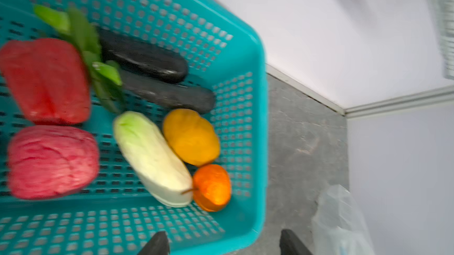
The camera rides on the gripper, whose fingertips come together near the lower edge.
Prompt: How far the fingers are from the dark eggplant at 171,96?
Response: 18cm

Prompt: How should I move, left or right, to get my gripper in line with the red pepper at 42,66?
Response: left

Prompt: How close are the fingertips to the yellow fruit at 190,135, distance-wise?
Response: 15cm

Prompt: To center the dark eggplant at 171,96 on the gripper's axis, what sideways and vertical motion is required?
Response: left 6cm, then up 3cm

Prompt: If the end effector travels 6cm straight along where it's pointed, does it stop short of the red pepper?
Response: yes

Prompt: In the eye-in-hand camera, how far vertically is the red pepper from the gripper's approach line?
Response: up 7cm

